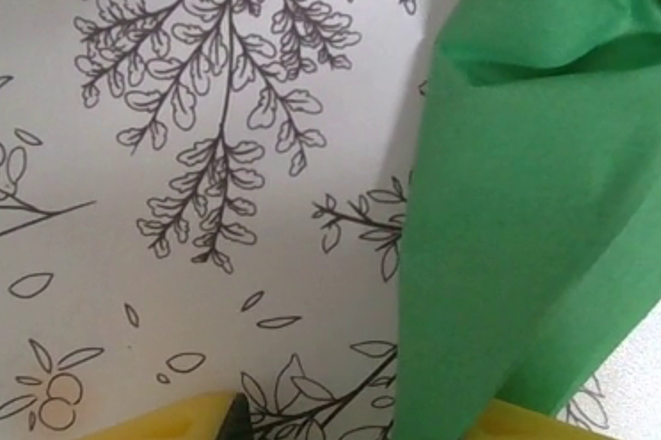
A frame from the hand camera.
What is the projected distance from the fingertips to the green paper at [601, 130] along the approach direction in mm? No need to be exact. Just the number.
7
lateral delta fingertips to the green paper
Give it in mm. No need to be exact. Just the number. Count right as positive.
32
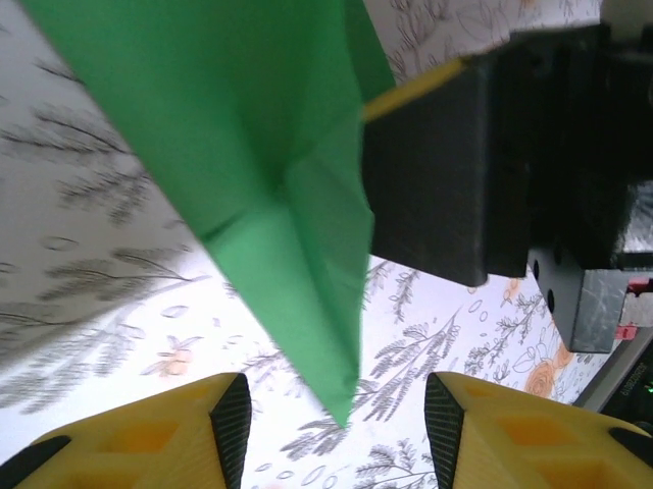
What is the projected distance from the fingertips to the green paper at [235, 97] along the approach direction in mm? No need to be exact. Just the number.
63
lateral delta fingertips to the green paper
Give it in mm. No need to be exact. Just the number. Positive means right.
-32
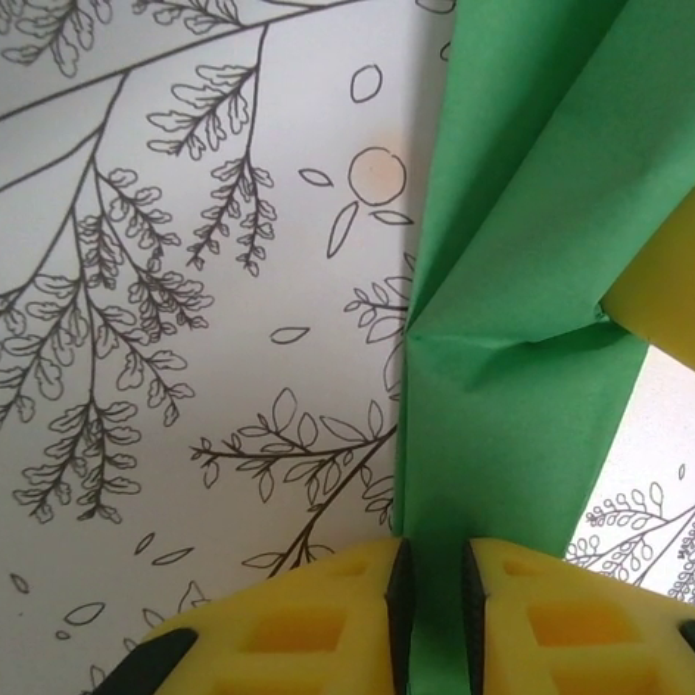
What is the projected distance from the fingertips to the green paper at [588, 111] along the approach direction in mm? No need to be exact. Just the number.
16
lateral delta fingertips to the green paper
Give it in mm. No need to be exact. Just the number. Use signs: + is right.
20
